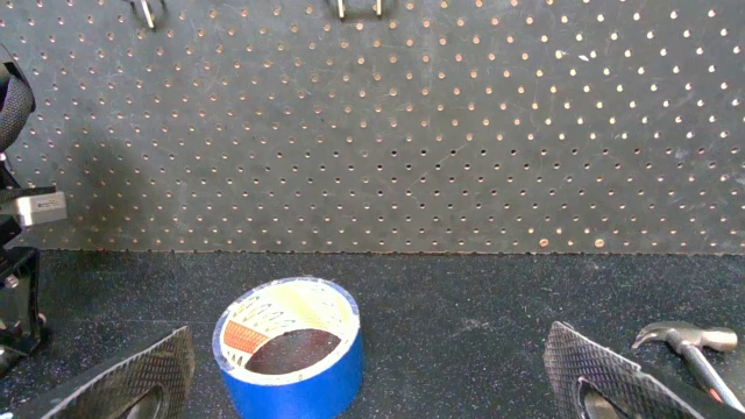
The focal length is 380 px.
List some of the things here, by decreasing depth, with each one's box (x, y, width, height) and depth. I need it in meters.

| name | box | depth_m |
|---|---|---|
| claw hammer | [632, 321, 113, 91] | 0.258 |
| blue tape roll | [212, 277, 151, 142] | 0.217 |

